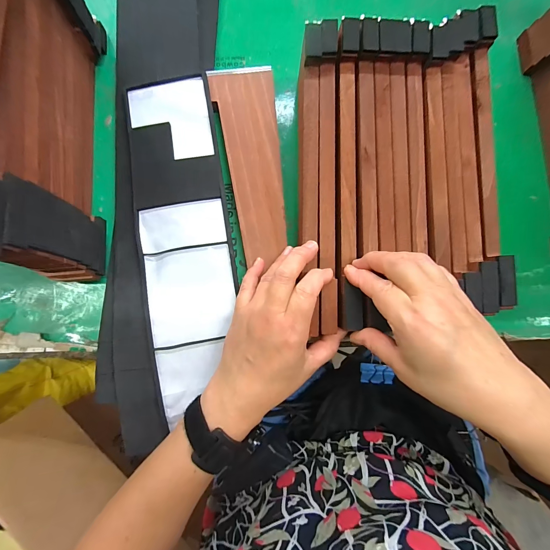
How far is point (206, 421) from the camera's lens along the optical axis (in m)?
0.246

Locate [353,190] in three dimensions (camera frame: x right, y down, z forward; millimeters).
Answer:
(78, -84, 285)

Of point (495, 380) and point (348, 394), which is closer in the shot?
point (495, 380)

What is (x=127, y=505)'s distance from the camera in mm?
243

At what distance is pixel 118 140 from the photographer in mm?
327

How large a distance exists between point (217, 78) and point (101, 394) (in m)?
0.369

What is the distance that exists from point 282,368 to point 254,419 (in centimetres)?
5.5

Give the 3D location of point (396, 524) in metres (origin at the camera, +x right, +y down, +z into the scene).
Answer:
(0.099, 0.202, 0.233)

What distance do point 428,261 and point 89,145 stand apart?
370 mm

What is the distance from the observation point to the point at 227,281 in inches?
12.11

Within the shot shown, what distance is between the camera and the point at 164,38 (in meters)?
0.345

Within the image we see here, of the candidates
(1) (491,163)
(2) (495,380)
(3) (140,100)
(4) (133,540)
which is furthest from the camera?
(3) (140,100)

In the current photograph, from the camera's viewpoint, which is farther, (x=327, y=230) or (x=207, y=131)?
(x=207, y=131)

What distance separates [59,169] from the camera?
0.865 feet

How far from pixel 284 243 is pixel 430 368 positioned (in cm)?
18.0

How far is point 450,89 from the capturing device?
0.962ft

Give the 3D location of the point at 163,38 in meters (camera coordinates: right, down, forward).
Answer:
(-0.134, -0.283, 0.345)

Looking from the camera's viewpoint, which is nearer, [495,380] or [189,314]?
[495,380]

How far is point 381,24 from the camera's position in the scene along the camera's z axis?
279mm

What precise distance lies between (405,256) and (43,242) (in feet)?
0.924

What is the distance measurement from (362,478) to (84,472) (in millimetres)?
400

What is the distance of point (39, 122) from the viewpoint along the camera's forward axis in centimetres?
24.5

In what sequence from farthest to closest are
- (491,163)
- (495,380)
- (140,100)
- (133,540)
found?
(140,100)
(491,163)
(133,540)
(495,380)
